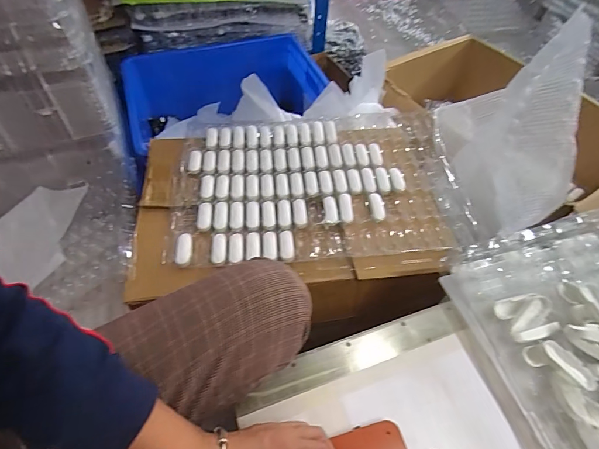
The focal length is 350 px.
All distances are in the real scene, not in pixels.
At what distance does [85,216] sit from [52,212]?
0.079 m

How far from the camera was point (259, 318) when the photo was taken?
14.70 inches

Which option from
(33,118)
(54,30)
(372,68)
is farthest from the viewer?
(372,68)

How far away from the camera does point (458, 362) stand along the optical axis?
459mm

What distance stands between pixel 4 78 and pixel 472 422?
3.059 ft

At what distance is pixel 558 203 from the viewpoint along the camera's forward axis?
2.075 feet

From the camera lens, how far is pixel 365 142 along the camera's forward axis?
31.84 inches

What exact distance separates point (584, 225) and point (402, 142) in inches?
16.10

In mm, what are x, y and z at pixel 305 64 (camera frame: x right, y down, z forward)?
(20, -579, 1270)

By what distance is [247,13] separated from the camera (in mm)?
1156

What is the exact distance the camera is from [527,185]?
2.149 feet

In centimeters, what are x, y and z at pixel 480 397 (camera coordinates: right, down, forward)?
(22.9, 21.9, 44.4)

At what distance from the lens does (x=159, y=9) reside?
1062mm

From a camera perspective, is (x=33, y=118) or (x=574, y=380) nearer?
(x=574, y=380)

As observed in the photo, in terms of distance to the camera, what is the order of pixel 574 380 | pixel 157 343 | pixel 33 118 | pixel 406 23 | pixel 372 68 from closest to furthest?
pixel 157 343 < pixel 574 380 < pixel 33 118 < pixel 372 68 < pixel 406 23

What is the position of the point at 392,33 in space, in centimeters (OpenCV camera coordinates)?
(54.1, -111.5, 204.9)

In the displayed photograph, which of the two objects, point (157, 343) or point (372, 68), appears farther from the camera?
point (372, 68)

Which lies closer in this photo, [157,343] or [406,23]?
[157,343]

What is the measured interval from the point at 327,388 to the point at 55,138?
29.93 inches

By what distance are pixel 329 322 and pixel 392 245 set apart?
0.205 meters

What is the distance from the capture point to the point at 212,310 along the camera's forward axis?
14.42 inches

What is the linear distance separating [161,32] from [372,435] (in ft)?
4.042

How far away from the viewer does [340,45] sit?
1418 mm
